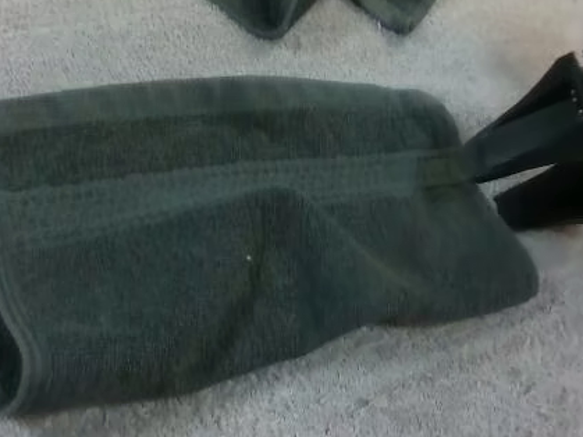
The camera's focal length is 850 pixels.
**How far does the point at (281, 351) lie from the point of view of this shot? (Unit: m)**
0.386

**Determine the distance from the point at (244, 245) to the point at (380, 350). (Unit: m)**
0.084

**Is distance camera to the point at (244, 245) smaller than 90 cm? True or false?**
True

